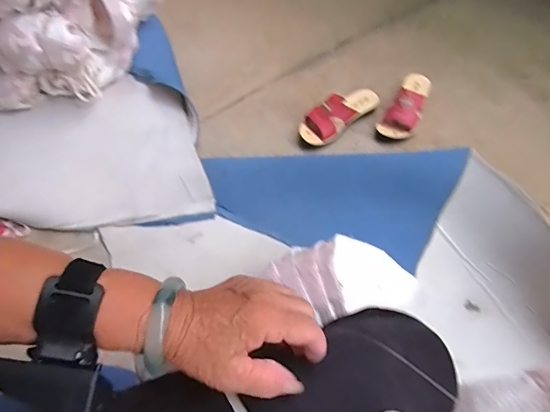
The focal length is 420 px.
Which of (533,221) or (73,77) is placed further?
(73,77)

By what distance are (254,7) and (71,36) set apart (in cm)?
74.9

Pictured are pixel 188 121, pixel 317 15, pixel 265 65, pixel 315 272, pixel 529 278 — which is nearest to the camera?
pixel 315 272

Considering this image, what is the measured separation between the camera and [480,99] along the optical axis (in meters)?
1.087

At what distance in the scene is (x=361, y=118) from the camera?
1.031 metres

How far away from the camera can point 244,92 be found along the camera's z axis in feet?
3.621

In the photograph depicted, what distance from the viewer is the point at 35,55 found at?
91.2 cm

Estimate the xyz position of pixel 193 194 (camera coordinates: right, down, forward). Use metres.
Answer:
(-0.175, -0.024, 0.905)

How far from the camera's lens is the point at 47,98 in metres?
1.070

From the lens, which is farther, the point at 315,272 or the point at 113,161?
the point at 113,161

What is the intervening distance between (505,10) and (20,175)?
1.418m

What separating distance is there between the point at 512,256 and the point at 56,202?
93.9cm

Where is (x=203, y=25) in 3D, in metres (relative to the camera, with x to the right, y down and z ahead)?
(-0.246, -0.623, 1.446)

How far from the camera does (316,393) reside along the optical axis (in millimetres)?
316

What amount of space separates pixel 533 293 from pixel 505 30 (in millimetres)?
842

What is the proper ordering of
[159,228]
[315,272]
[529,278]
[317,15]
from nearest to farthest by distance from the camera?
[315,272]
[529,278]
[159,228]
[317,15]

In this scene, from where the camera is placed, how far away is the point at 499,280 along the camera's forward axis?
0.781 metres

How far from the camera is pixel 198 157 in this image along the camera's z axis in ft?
3.082

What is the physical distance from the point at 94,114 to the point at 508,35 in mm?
1162

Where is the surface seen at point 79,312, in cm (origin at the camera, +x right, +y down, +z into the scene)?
(-12.2, 6.6, 26.1)

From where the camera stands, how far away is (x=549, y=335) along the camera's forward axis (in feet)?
2.381

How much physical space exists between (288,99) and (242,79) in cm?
13.6
